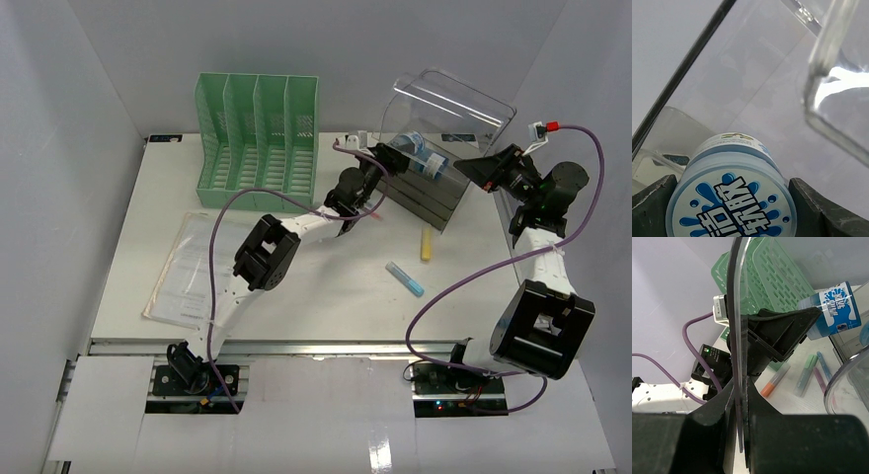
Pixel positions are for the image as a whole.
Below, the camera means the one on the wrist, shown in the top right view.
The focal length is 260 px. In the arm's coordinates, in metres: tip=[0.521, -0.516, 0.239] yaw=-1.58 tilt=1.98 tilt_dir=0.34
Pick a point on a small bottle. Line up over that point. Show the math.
Small bottle: at (731, 220)
Where the gripper would land: (733, 183)
Offset right in the image ≈ 0.003 m
Offset up in the image ≈ -0.031 m
Image right, in the arm's axes = (cos(yaw), sin(yaw)) = (cos(-1.58), sin(-1.58)) = (-0.009, -1.000)
Image up, in the arm's axes = (-sin(yaw), cos(yaw)) = (1.000, -0.009)
Move = offset right · image right + offset up · image up = 0.003 · (-0.009, -1.000) + (-0.031) · (1.000, -0.009) = (-0.031, -0.003) m
Target = tip + move = (0.521, -0.516) + (-0.031, -0.003) = (0.490, -0.519) m
Length of the move = √((-0.031)² + (-0.003)²) = 0.031 m
Already lined up (within 0.02 m)? 0.031 ≥ 0.02, so no
